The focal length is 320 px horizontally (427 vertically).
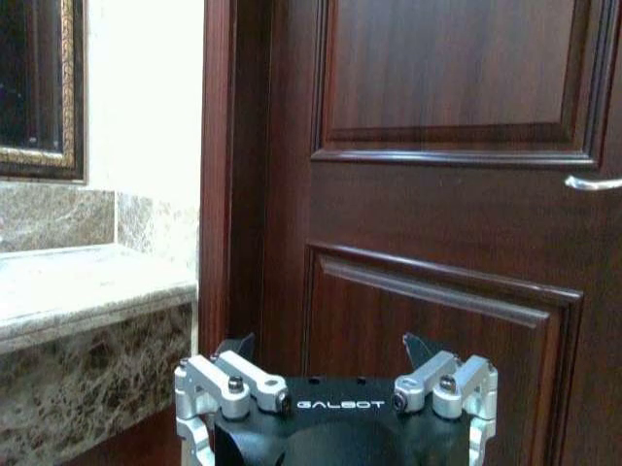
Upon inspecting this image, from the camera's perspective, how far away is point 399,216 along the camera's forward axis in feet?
1.85

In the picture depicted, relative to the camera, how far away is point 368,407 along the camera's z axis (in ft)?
0.41

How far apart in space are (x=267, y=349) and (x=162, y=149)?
1.458 feet

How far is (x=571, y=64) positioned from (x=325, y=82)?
0.39 meters

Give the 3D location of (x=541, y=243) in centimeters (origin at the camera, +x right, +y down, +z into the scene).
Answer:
(32.5, 0.8, 45.1)

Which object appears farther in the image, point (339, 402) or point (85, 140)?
point (85, 140)

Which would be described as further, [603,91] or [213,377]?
[603,91]

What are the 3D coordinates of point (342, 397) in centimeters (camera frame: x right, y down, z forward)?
(1.1, 5.0, 13.0)

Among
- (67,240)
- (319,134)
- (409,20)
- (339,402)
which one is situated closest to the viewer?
(339,402)

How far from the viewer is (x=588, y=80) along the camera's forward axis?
0.42m

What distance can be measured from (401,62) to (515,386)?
0.43 metres

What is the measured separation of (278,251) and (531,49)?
52.4 cm

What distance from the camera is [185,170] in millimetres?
723

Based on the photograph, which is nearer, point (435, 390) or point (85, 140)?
point (435, 390)

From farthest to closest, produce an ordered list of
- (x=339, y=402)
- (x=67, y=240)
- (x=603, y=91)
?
1. (x=67, y=240)
2. (x=603, y=91)
3. (x=339, y=402)

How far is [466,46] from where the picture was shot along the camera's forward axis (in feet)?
1.62

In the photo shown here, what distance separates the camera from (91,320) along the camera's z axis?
516 mm

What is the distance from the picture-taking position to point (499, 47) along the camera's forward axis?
472 mm

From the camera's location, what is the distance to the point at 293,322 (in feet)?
2.30

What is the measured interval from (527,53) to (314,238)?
0.42 metres

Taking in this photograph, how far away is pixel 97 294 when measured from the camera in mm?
548

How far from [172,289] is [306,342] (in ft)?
0.95

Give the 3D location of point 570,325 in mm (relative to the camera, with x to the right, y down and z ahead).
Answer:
(355, 94, 436)
